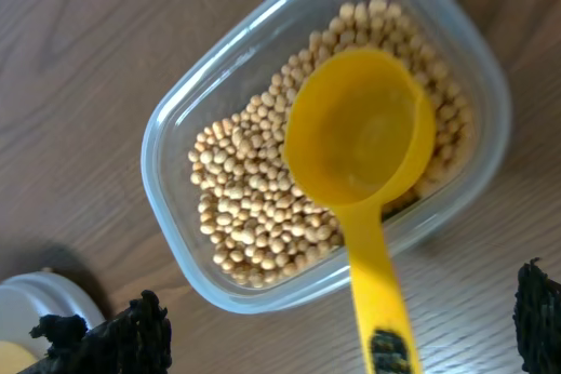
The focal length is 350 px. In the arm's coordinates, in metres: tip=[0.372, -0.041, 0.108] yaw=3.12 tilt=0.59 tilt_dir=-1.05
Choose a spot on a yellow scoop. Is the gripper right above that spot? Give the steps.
Yellow scoop: pixel (361, 119)
Where the gripper would land: (360, 294)
Gap right in the image ≈ -0.007 m
Gap up in the image ≈ 0.074 m
Image right, in the arm's axes = (cos(yaw), sin(yaw)) = (cos(3.12), sin(3.12)) = (-1.000, 0.022)
Image up, in the arm's axes = (-sin(yaw), cos(yaw)) = (-0.022, -1.000)
Move = gap right × image right + gap up × image up = -0.007 × (-1.000, 0.022) + 0.074 × (-0.022, -1.000) = (0.005, -0.074) m
New position = tip + move = (0.372, -0.041) + (0.005, -0.074) = (0.377, -0.115) m
Length of the move = √(0.005² + (-0.074)²) = 0.074 m
Lined up (within 0.02 m)? 0.074 ≥ 0.02, so no
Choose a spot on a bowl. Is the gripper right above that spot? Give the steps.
Bowl: pixel (229, 76)
Where the gripper would land: (360, 294)
Gap right in the image ≈ -0.069 m
Gap up in the image ≈ 0.097 m
Image right, in the arm's axes = (cos(yaw), sin(yaw)) = (cos(3.12), sin(3.12)) = (-1.000, 0.022)
Image up, in the arm's axes = (-sin(yaw), cos(yaw)) = (-0.022, -1.000)
Move = gap right × image right + gap up × image up = -0.069 × (-1.000, 0.022) + 0.097 × (-0.022, -1.000) = (0.067, -0.099) m
New position = tip + move = (0.372, -0.041) + (0.067, -0.099) = (0.439, -0.140) m
Length of the move = √(0.067² + (-0.099)²) = 0.120 m
Lined up (within 0.02 m)? 0.120 ≥ 0.02, so no
